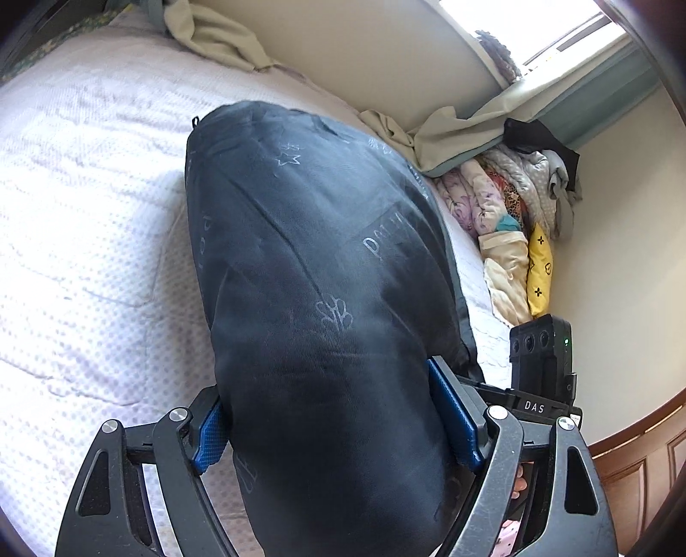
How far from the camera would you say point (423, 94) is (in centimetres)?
71.9

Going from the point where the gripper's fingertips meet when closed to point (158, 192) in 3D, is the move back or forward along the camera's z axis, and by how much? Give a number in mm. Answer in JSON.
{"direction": "forward", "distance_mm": 89}

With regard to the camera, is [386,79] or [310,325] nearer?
[310,325]

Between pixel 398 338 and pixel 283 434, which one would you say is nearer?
pixel 283 434

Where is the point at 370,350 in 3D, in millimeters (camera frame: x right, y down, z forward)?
(12, 20, 89)

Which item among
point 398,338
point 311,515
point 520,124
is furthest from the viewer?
point 520,124

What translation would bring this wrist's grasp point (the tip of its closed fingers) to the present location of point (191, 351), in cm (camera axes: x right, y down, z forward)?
(-11.1, 1.1, 5.0)

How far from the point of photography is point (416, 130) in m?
0.840

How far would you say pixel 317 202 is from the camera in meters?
0.113

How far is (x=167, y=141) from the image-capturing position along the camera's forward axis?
0.255 m

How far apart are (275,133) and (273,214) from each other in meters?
0.071

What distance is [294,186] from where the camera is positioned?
0.115m

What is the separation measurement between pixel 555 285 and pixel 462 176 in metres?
0.642

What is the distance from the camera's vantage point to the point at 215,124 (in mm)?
143

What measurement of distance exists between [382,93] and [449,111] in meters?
0.252

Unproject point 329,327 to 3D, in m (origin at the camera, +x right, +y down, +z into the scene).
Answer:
(-0.002, 0.012, 0.087)

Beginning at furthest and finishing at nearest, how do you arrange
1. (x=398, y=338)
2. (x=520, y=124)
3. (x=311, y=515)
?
1. (x=520, y=124)
2. (x=398, y=338)
3. (x=311, y=515)

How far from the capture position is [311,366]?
8.2 cm

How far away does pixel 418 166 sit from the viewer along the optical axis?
80.9 cm

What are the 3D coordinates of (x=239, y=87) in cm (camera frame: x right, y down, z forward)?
(-20.4, -43.4, 41.1)

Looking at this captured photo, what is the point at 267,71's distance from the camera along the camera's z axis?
1.752 ft

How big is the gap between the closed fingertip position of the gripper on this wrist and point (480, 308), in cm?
55.7

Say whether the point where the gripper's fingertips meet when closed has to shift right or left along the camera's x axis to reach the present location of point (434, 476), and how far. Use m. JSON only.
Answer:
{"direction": "right", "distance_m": 0.038}

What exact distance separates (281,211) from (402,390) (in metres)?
0.085

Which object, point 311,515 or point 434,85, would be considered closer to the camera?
point 311,515
